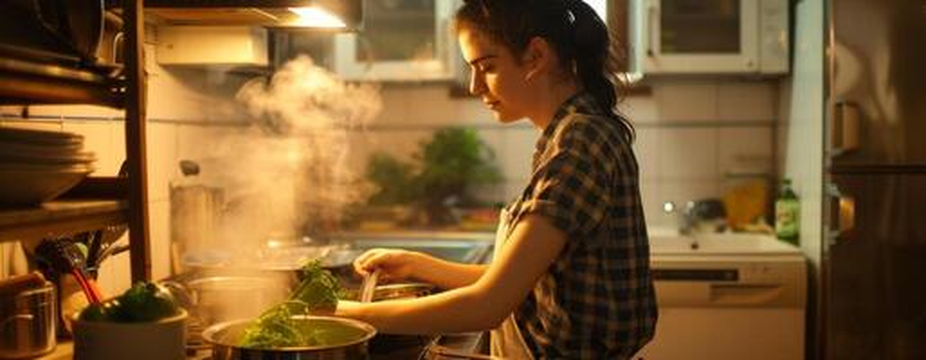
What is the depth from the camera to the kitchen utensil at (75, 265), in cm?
138.4
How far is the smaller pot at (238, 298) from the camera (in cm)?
144.2
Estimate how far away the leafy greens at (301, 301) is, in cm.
111.8
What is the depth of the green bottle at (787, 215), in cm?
290.8
